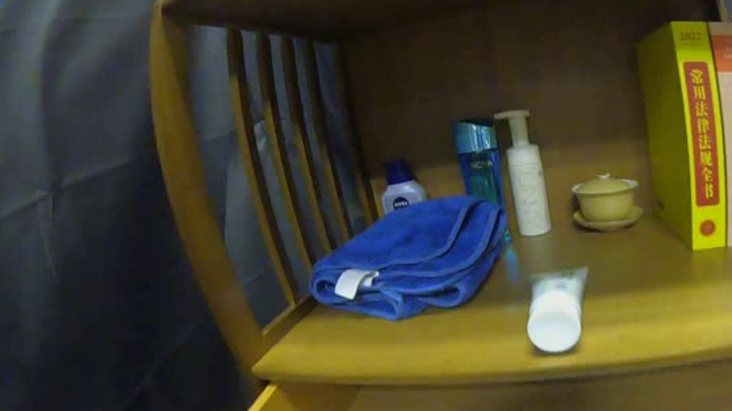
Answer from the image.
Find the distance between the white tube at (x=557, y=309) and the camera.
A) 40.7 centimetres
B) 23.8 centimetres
B
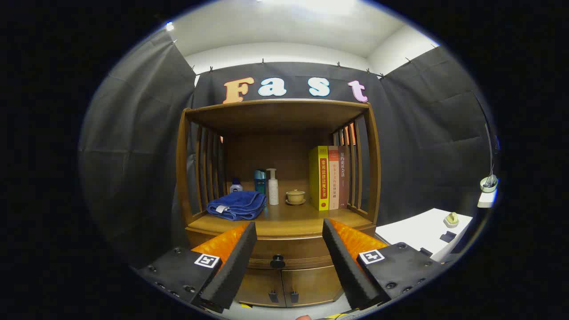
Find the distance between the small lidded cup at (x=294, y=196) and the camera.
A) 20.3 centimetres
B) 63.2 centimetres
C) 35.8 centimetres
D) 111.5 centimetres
B
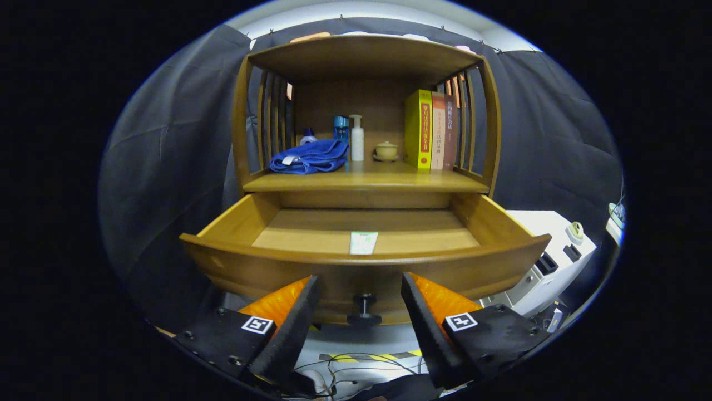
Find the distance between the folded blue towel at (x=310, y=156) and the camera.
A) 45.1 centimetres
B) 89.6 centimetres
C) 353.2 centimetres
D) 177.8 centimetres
A
